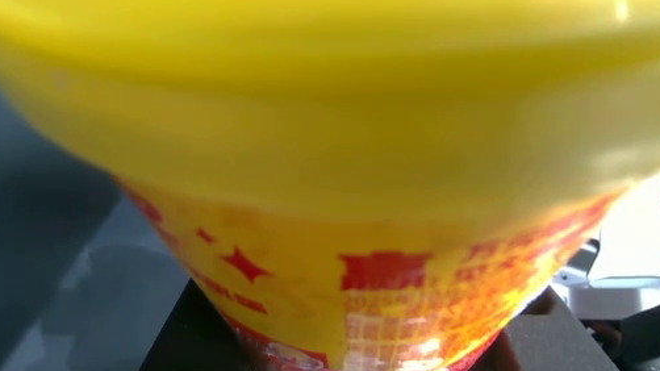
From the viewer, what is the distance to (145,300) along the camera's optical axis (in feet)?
0.775

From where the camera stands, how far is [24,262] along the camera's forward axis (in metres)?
0.232

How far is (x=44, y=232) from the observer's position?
24.3 centimetres

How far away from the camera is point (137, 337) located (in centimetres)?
22.5

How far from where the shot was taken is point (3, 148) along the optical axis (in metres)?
0.262

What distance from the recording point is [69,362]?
0.211 metres

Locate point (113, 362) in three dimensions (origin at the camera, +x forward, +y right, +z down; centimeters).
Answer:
(21.6, -11.3, 9.3)

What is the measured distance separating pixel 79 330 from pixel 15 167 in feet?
0.376

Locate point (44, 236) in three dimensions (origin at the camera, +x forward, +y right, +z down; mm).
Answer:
(242, -167, 29)

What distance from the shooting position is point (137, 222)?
260 mm

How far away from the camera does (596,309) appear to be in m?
0.350

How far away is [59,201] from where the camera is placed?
0.255 metres

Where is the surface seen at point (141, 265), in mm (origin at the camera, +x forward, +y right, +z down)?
(247, -111, 47)
